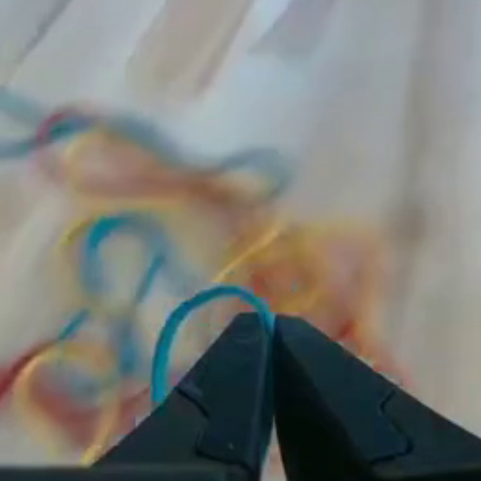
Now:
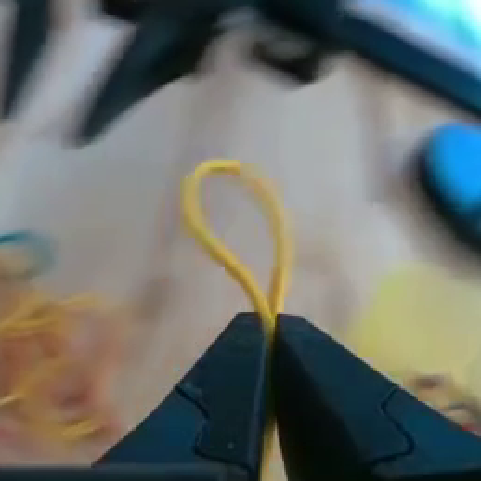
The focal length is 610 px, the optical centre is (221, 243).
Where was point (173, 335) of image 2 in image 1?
[440, 259]
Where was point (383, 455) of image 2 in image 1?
on the gripper
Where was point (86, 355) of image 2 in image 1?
[343, 285]
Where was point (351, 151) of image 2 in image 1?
out of view
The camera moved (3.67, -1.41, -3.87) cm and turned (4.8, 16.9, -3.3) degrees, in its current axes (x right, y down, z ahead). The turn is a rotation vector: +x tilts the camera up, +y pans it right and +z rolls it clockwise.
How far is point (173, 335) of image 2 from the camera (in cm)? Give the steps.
Match in image 1: (440, 259)
Lens distortion: small
With the camera's turn undone = (440, 259) rotated by (-4.8, -16.9, 3.3) degrees = (249, 315)
Shift in x = 249 - 173 = 76 px
Pixels from centre = 249 - 221 = 28 px
Depth = (focal length * move right - pixels from centre * move ahead) / shift = (610 * 3.67 - 28 * (-3.87)) / 76 = (2238.7 - (-108.36)) / 76 = 2347.06 / 76 = 30.9 cm
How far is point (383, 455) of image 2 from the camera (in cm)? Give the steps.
Match in image 1: it moves with the camera, so can't triangulate
Depth by eye ≈ 6.1 cm
